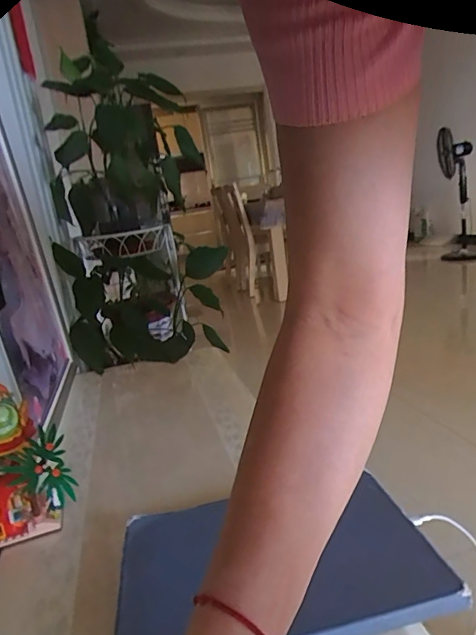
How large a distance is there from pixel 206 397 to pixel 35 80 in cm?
94.5

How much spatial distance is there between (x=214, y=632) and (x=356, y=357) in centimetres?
16.3

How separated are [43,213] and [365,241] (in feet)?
3.146

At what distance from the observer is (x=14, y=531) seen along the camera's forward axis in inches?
19.18

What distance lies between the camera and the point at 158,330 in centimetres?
142.2

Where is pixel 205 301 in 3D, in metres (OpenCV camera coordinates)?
(-0.084, -0.041, 1.179)

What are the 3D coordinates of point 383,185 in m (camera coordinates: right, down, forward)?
(0.084, -0.076, 0.265)

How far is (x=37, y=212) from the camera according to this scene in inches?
39.72

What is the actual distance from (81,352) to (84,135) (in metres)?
0.541

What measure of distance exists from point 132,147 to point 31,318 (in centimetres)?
67.6

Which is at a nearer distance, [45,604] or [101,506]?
[45,604]

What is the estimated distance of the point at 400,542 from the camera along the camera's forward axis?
407mm

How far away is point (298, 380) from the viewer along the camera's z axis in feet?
0.900

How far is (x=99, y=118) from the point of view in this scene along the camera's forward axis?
1182 millimetres

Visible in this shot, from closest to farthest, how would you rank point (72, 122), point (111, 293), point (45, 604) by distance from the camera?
point (45, 604) → point (72, 122) → point (111, 293)

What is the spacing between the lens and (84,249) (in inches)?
50.27

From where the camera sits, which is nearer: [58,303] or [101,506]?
[101,506]

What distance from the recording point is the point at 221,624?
0.200 meters

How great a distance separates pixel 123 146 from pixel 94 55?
25.1cm

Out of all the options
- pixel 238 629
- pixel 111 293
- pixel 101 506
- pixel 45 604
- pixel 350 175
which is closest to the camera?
pixel 238 629

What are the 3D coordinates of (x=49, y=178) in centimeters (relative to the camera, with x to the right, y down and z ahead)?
(-51.3, -37.7, 124.7)

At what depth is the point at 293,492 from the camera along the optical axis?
0.239 metres

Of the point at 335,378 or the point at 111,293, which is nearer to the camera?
the point at 335,378
